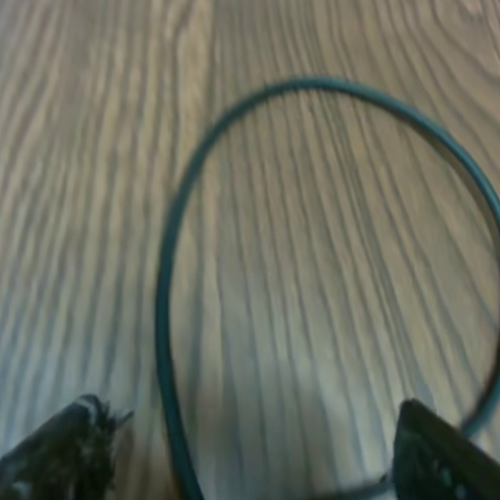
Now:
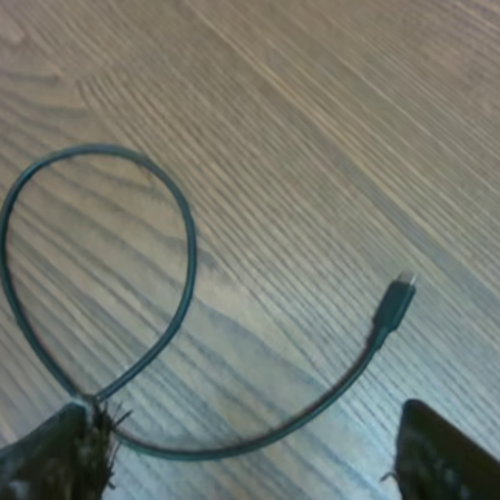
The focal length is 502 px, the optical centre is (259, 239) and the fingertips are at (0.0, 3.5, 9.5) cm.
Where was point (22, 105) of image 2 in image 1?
[445, 77]
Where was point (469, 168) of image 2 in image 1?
out of view
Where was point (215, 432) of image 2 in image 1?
out of view
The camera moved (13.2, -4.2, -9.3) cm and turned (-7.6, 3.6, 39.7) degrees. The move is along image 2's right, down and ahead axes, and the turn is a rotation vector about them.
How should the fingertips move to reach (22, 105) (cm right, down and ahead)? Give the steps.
Match in image 1: (445, 77)
Lens distortion: small
With the camera's turn undone = (445, 77) rotated by (7.6, -3.6, -39.7) degrees = (248, -70)
Shift in x = 248 - 22 = 226 px
Pixels from centre = 248 - 259 = -11 px
Depth = (focal length * move right - pixels from centre * move ahead) / shift = (502 * 13.2 - (-11) * (-9.3)) / 226 = (6626.4 - 102.3) / 226 = 6524.1 / 226 = 28.9 cm
Right of the camera = (x - centre x) * depth / focal length = (22 - 259) * 28.9 / 502 = -13.6 cm
Down from the camera = (y - centre y) * depth / focal length = (105 - 239) * 28.9 / 502 = -7.7 cm
Offset = (right, down, depth) - fingertips = (-13.6, -7.7, 28.9) - (0.0, 3.5, 9.5) = (-13.6, -11.2, 19.4) cm
Would the fingertips close on that exact spot? no
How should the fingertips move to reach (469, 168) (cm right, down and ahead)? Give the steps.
Match in image 1: out of view, so can't triangulate
Depth by eye: about 27.2 cm
Right of the camera = (x - centre x) * depth / focal length = (469 - 259) * 27.2 / 502 = 11.4 cm
Down from the camera = (y - centre y) * depth / focal length = (168 - 239) * 27.2 / 502 = -3.8 cm
Offset = (right, down, depth) - fingertips = (11.4, -3.8, 27.2) - (0.0, 3.5, 9.5) = (11.4, -7.3, 17.7) cm
Would the fingertips close on that exact spot? no
